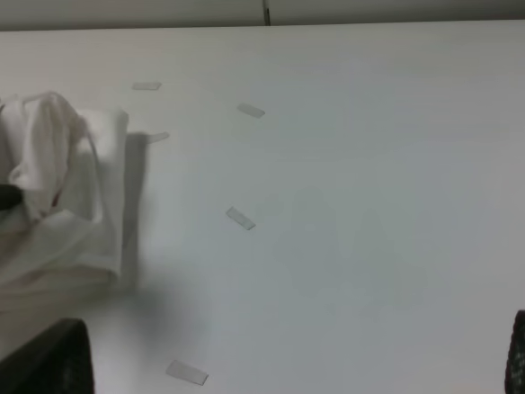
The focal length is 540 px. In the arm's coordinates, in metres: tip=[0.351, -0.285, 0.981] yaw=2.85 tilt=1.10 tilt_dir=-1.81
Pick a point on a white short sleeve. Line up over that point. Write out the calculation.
White short sleeve: pixel (64, 199)
Spot straight below the gripper: below the picture
Offset right in the picture ~ -0.169 m
Offset up in the picture ~ 0.204 m
Picture right, in the arm's axes = (cos(yaw), sin(yaw)) = (cos(2.85), sin(2.85)) = (-0.958, 0.287)
Picture up, in the arm's axes = (-sin(yaw), cos(yaw)) = (-0.287, -0.958)
Move = offset right * picture right + offset up * picture up = -0.169 * (-0.958, 0.287) + 0.204 * (-0.287, -0.958) = (0.103, -0.244) m
Target = tip + move = (0.351, -0.285) + (0.103, -0.244) = (0.454, -0.529) m
Length of the move = sqrt(0.103**2 + (-0.244)**2) = 0.265 m
Lined up before the move (within 0.02 m)? 0.265 >= 0.02, so no
